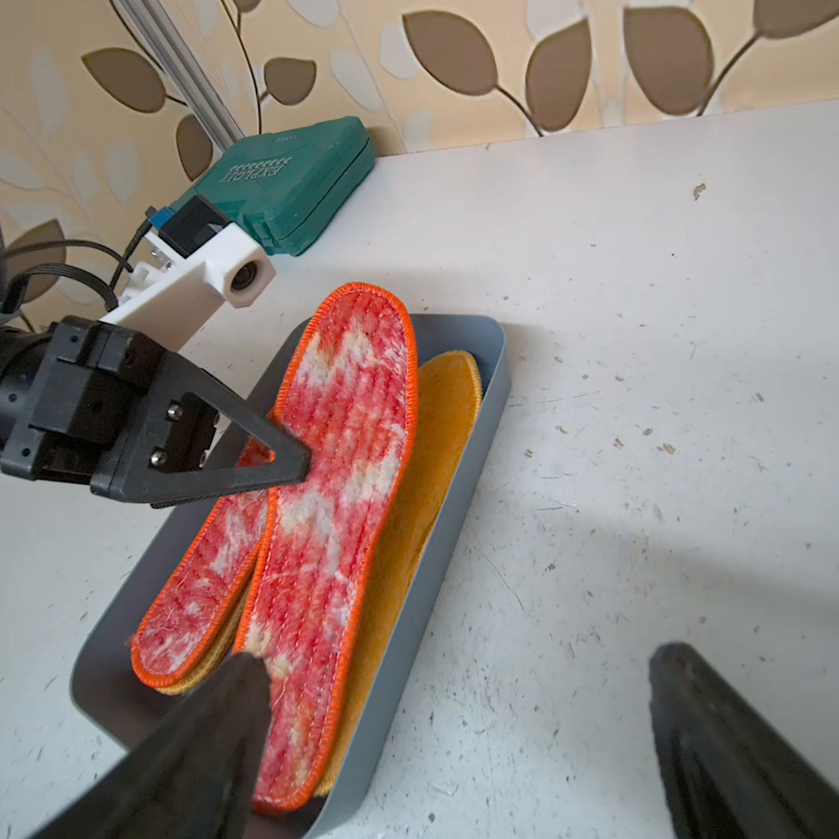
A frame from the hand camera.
the orange-edged insole at [349, 387] ahead of fingertips along the gripper's axis ... 17 cm
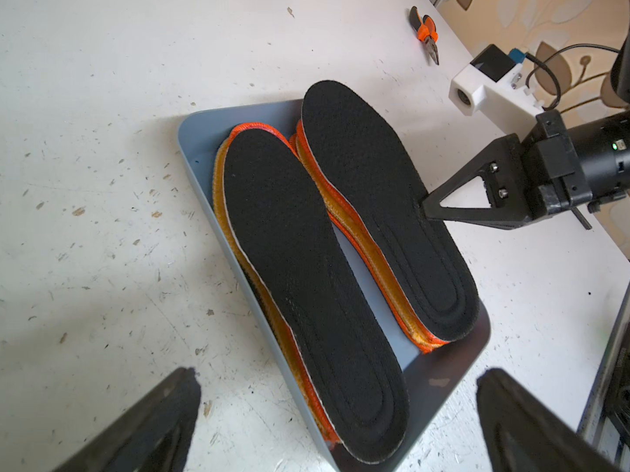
the black insole at [281, 224] ahead of fingertips along the gripper's axis ... 13 cm
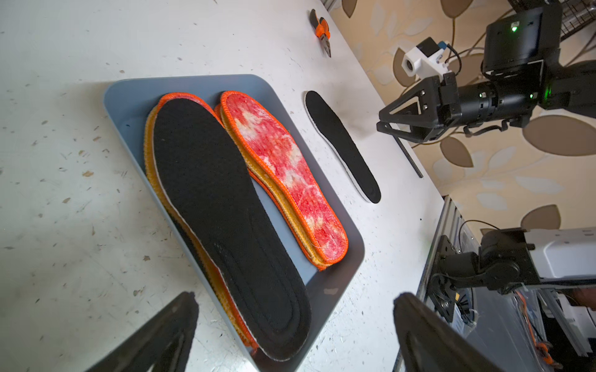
the black insole at [201, 166] ahead of fingertips along the gripper's axis ... 11 cm
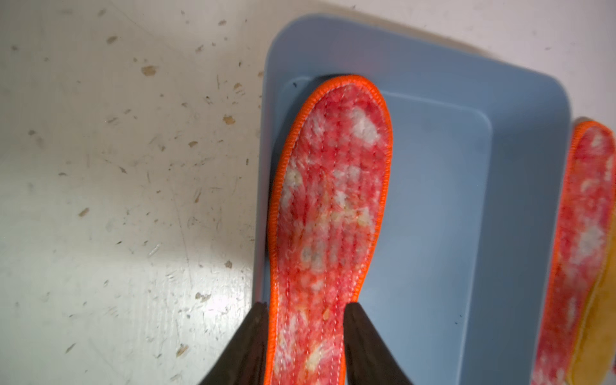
the blue-grey storage box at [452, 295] ahead of fingertips along the gripper's axis ... 5 cm
